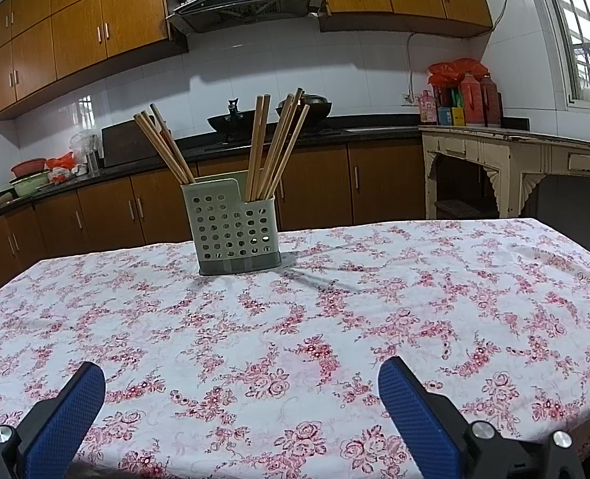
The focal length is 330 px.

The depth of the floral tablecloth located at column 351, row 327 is 34 centimetres.
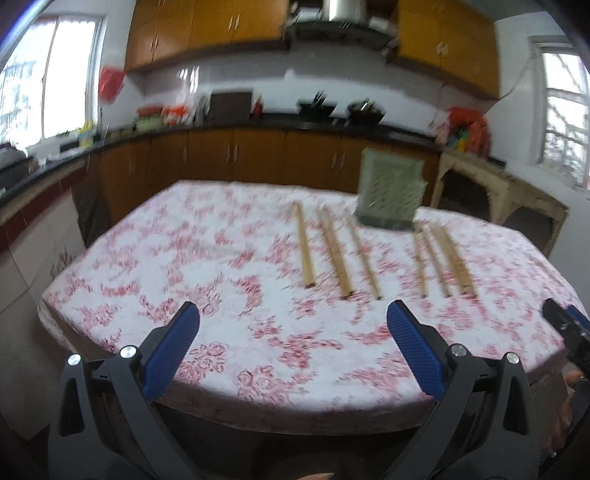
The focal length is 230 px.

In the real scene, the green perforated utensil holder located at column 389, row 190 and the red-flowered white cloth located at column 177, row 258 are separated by 39 centimetres, point to point.
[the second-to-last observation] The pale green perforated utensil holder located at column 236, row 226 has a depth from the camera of 47 centimetres.
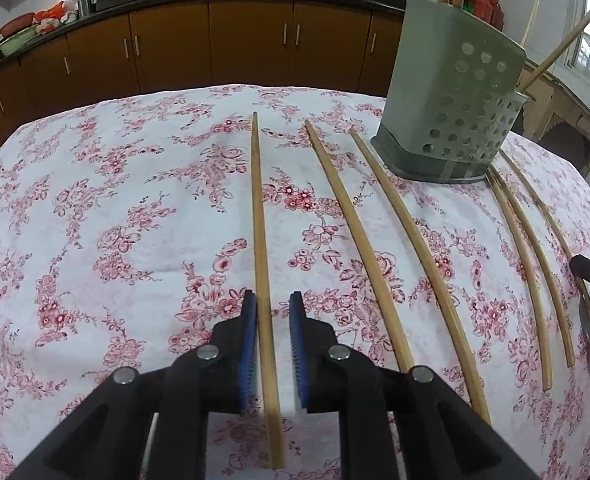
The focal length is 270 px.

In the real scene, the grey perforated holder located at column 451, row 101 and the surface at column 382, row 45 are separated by 131 centimetres, point to point.
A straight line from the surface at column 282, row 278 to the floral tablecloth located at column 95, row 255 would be 11 centimetres long.
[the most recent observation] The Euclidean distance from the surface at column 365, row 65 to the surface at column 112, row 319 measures 148 centimetres.
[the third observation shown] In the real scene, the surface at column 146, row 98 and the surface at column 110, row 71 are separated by 120 centimetres, point to point.
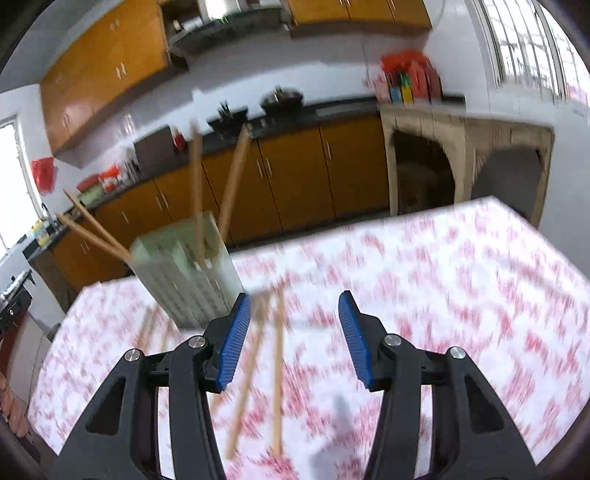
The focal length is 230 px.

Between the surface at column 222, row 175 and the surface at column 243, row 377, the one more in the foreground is the surface at column 243, row 377.
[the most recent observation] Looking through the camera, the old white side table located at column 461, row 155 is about 59 centimetres away.
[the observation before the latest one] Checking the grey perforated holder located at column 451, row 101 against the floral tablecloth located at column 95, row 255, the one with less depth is the floral tablecloth.
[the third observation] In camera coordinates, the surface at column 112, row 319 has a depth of 11 centimetres.
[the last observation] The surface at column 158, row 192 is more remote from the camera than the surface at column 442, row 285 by 108 centimetres.
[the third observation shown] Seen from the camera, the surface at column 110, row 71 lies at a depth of 94 centimetres.
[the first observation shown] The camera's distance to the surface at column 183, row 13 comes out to 146 centimetres.
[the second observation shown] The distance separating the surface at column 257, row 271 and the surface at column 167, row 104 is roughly 249 centimetres.
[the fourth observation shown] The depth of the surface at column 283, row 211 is 153 centimetres.
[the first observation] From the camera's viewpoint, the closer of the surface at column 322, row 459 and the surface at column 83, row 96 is the surface at column 322, row 459.
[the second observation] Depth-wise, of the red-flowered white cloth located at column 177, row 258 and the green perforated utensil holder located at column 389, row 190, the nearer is the red-flowered white cloth.
